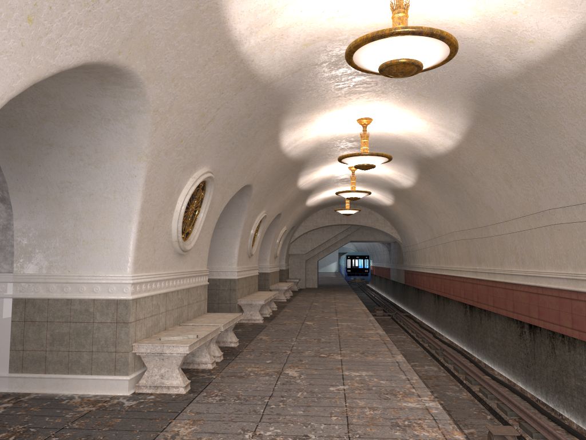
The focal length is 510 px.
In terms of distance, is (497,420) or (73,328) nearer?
(73,328)

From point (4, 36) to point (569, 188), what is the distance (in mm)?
6789

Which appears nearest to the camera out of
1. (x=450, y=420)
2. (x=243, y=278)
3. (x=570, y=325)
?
(x=450, y=420)

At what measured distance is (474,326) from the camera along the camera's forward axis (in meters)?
12.8

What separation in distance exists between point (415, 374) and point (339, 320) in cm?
560

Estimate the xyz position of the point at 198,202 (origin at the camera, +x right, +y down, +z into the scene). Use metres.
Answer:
(-1.40, -0.26, 7.52)

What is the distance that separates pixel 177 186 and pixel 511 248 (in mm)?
6702

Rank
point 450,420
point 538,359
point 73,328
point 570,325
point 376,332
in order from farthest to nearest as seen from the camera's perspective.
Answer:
point 376,332, point 538,359, point 570,325, point 73,328, point 450,420

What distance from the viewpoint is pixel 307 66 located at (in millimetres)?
6405

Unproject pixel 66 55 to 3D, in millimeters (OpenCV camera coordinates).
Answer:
(-1435, -1043, 3217)

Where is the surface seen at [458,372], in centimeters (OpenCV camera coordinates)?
(356, 327, 1092)

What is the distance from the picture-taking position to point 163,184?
574cm

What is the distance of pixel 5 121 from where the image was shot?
480cm

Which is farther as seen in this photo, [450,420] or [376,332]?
[376,332]

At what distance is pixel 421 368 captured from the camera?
39.5ft

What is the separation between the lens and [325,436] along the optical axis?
4015 millimetres

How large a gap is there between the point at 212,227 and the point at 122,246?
3.24m

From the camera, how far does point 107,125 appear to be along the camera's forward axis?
4787 mm

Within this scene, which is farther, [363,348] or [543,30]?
[363,348]

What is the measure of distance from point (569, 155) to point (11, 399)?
22.9 ft

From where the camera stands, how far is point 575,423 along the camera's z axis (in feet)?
24.2

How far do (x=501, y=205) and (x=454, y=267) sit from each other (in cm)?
505

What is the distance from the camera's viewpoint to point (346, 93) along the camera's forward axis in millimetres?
7889
